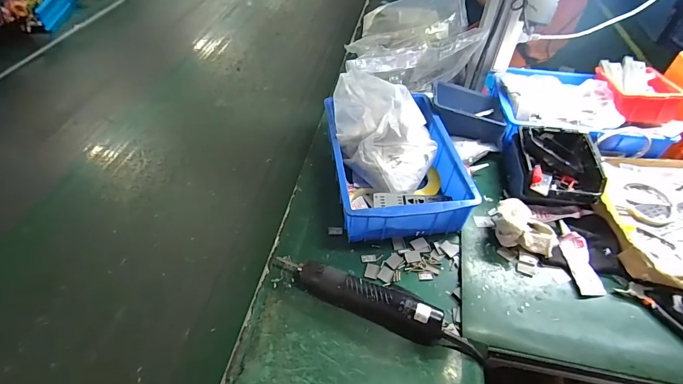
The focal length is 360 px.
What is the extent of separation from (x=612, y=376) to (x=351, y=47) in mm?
810

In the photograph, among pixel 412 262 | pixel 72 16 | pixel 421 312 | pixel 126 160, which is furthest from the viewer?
pixel 72 16

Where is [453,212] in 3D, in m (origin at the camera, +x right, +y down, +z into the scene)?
(0.170, 0.031, 0.551)

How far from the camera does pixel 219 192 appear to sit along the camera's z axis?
0.66 metres

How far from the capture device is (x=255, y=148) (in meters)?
0.73

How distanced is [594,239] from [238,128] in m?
0.67

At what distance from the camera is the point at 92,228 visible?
0.60m

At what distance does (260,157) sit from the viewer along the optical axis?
712 mm

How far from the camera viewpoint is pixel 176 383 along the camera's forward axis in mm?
432

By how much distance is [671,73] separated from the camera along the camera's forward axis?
664 millimetres

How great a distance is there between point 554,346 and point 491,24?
1.787 ft

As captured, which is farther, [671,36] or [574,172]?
[671,36]

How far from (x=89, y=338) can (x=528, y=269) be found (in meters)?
0.61

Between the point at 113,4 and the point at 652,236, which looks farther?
the point at 113,4

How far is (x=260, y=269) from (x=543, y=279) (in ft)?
1.35

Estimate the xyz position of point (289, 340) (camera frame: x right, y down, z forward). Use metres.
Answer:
(-0.066, 0.189, 0.462)

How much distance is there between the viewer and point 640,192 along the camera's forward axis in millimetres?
606

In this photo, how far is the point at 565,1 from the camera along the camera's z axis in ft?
3.33

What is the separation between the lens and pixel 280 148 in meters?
0.72

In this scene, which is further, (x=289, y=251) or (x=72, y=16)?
(x=72, y=16)

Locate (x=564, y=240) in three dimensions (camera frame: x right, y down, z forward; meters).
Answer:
(0.343, 0.075, 0.562)

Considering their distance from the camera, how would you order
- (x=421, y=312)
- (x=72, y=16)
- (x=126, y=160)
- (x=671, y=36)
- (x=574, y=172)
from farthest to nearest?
(x=671, y=36) → (x=72, y=16) → (x=126, y=160) → (x=574, y=172) → (x=421, y=312)

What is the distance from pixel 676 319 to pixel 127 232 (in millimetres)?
802
